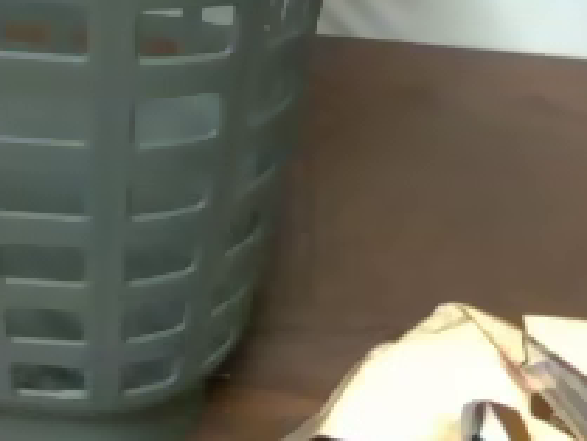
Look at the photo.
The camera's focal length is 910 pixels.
Operator: Does the camera see pixel (237, 66) at a greater distance than pixel (462, 257)?
Robot: no
Operator: Does the camera see pixel (212, 80) at a greater distance than pixel (397, 54)?
Robot: no
Operator: Does the camera see pixel (431, 167) at a greater distance than pixel (259, 82)?
Robot: yes
